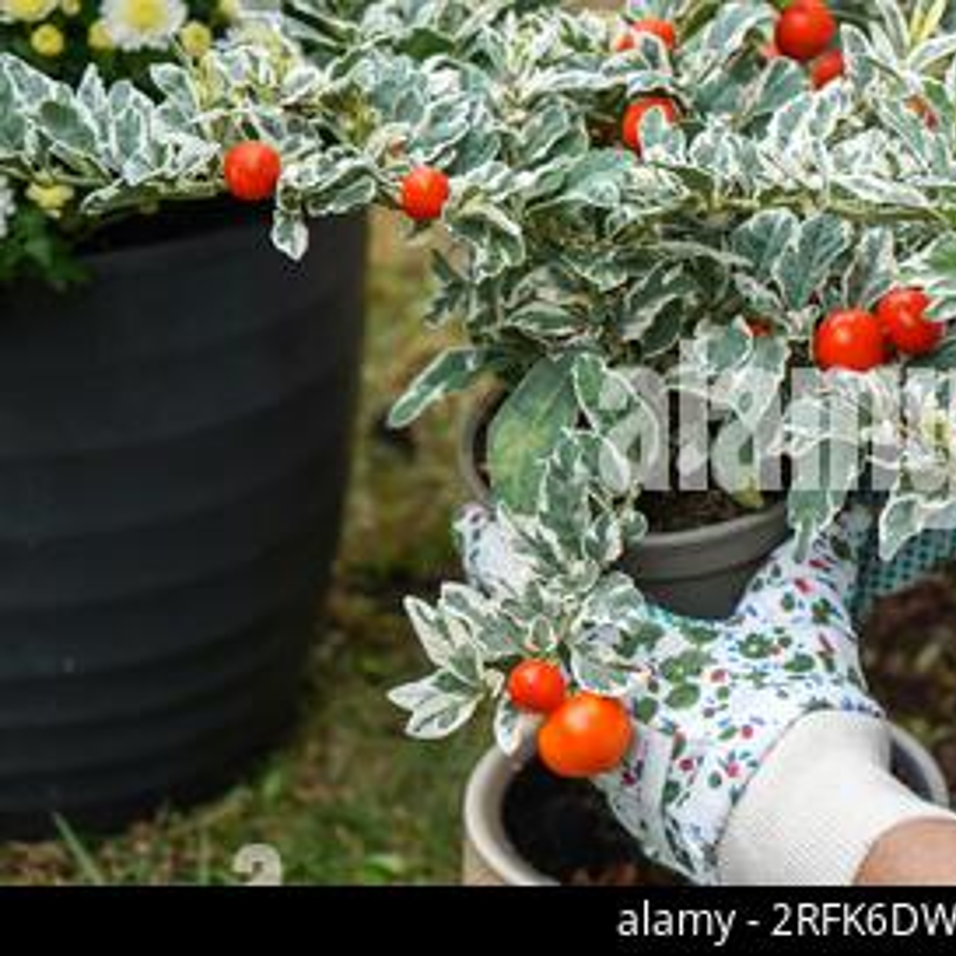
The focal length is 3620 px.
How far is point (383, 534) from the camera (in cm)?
190.8
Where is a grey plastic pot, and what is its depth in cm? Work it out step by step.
Position in the image: (523, 873)
Opposite edges: (467, 831), (940, 768)
Apparent size = sqrt((940 - 467)^2 + (831 - 768)^2) = 477 px
Real size ≈ 20.1 cm
Depth = focal length * real size / apparent size = 3620 * 20.1 / 477 = 152.5 cm
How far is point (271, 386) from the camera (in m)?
1.576
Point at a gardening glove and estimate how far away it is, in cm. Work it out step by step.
Position in the image: (754, 730)
Opposite edges: (485, 523), (852, 880)
Apparent size = sqrt((852 - 485)^2 + (880 - 523)^2) = 512 px
Real size ≈ 19.3 cm
Depth = focal length * real size / apparent size = 3620 * 19.3 / 512 = 136.5 cm
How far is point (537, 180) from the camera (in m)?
1.360
